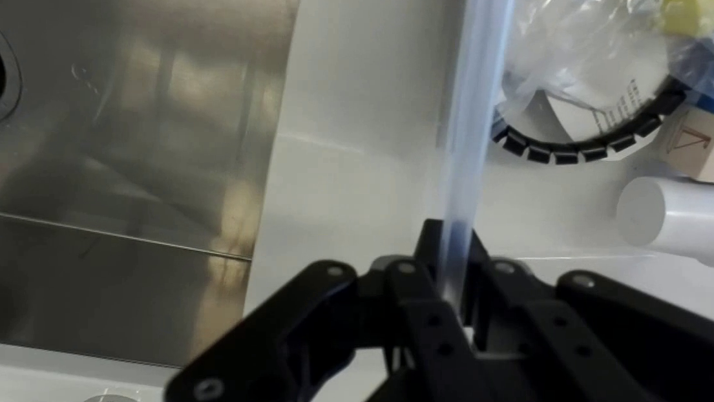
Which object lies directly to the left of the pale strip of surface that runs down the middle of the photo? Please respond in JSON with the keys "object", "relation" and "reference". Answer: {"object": "metal sink", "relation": "left of", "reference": "pale strip of surface"}
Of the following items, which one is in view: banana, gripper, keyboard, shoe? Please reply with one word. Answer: Gripper
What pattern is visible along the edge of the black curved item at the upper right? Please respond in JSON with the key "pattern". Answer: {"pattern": "a row of evenly spaced black segments separated by gaps"}
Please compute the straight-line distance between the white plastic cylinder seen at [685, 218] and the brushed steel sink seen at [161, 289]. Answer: 39.6 centimeters
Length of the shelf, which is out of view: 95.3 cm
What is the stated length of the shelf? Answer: The stated length of the shelf is 95.3 cm.
